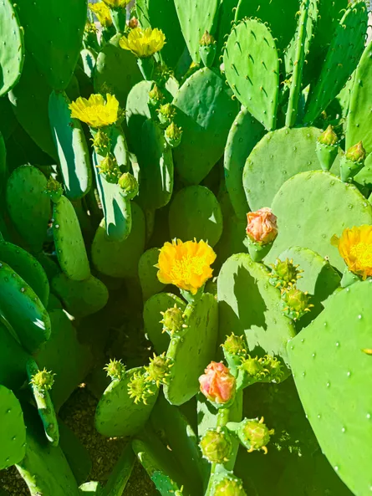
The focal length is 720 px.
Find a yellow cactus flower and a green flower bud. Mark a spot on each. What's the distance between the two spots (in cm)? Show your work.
Yellow cactus flower: pixel (186, 264), depth ≈ 90.9 cm
Green flower bud: pixel (254, 435), depth ≈ 76.6 cm
Offset across the image ≈ 19.2 cm
Depth offset = 90.9 - 76.6 = 14.3 cm
Distance = √(offset across the image² + depth offset²) = √(19.2² + 14.3²) = 23.9 cm
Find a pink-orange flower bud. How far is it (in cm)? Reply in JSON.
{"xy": [217, 383], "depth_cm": 80.1}
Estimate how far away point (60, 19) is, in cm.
114.9
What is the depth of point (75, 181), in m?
1.191
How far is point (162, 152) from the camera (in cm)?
116.2
